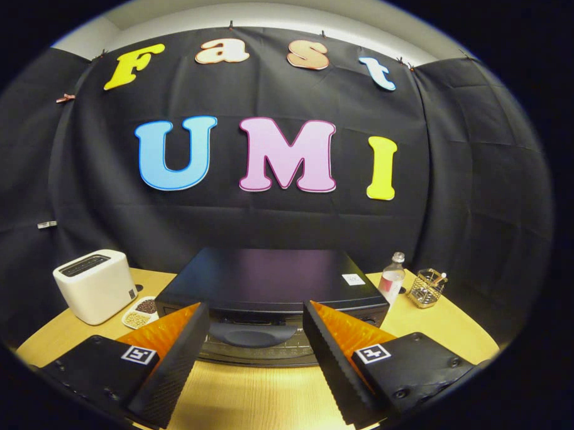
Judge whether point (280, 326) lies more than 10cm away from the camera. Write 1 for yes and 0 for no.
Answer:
1
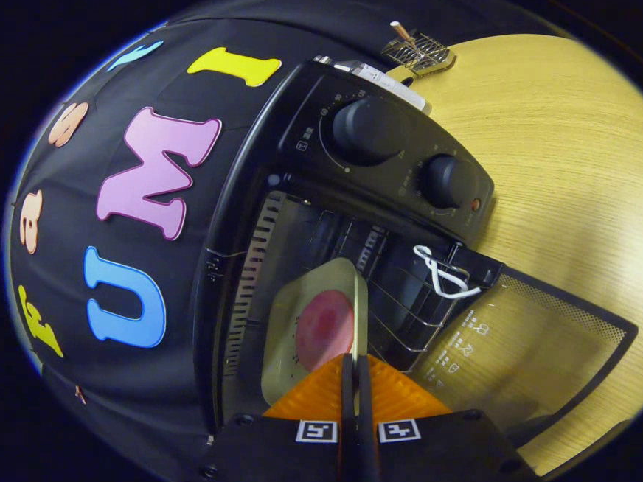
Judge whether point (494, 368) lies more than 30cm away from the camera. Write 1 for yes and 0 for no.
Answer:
0
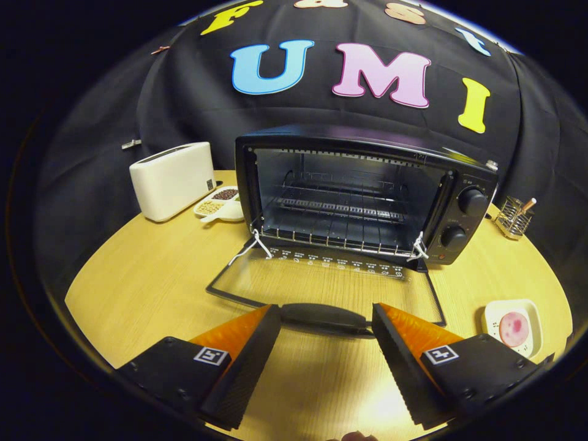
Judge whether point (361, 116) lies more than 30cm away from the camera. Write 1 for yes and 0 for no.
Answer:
1
